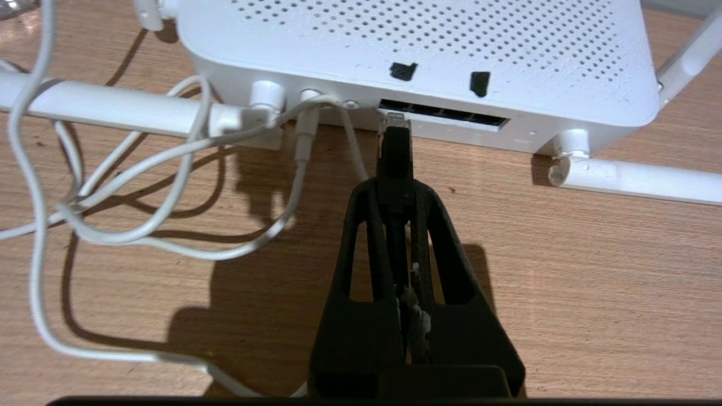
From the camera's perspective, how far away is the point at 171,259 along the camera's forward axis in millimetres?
142

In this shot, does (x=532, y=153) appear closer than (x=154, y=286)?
No

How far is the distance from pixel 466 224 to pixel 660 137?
127 mm

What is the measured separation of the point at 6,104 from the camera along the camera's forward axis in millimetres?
128

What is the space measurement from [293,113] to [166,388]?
10.9 cm

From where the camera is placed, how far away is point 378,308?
82 mm

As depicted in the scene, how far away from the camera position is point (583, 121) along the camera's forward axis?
5.84 inches

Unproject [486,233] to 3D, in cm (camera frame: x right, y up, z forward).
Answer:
(5.6, -1.1, 16.6)

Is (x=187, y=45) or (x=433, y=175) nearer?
(x=187, y=45)

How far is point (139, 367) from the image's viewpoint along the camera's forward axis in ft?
0.42

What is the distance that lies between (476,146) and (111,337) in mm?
172

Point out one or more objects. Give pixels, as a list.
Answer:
- ethernet cable (396, 118)

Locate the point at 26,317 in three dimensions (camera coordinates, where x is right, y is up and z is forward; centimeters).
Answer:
(-12.1, -3.9, 13.0)

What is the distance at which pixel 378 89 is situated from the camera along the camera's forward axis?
0.457 feet

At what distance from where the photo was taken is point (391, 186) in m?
0.11

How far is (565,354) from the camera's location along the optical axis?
15.4 cm

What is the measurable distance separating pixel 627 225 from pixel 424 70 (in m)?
0.13
